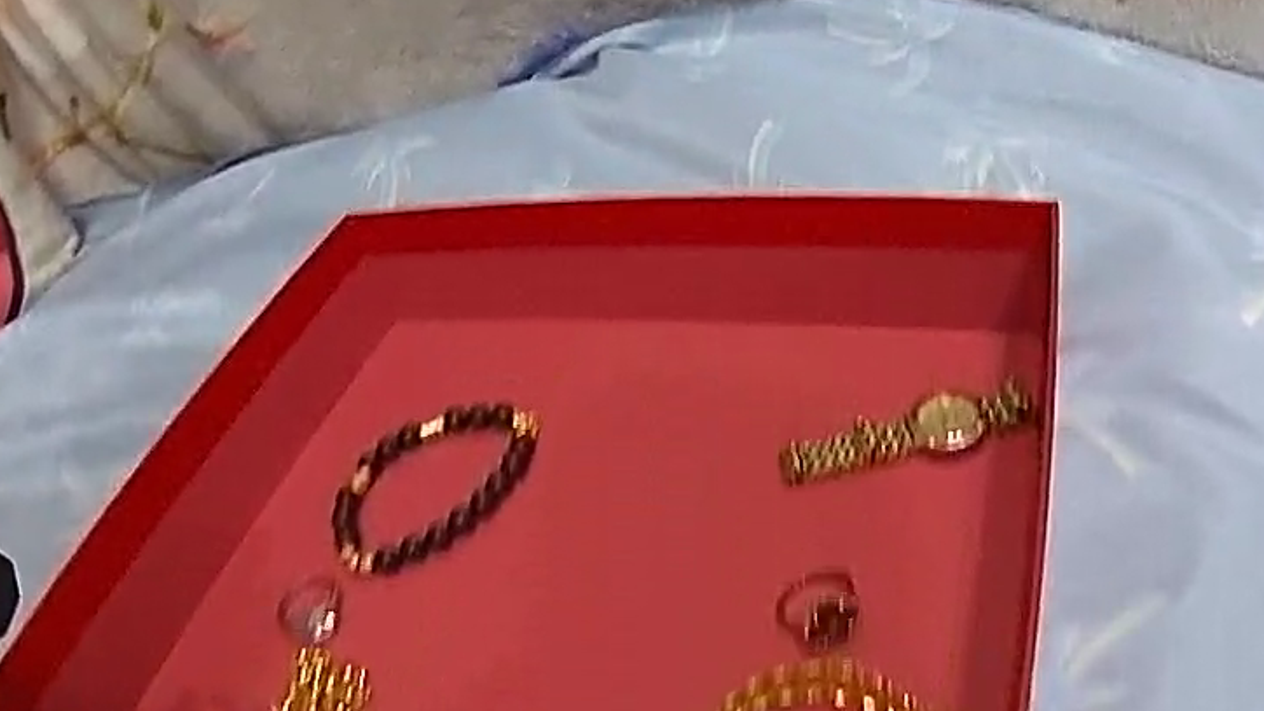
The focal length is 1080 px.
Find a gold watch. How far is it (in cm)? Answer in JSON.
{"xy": [950, 420], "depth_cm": 29.1}
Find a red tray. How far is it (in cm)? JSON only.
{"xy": [669, 341], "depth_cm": 35.0}
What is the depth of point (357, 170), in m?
0.457
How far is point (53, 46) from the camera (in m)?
0.509
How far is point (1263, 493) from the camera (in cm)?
26.3
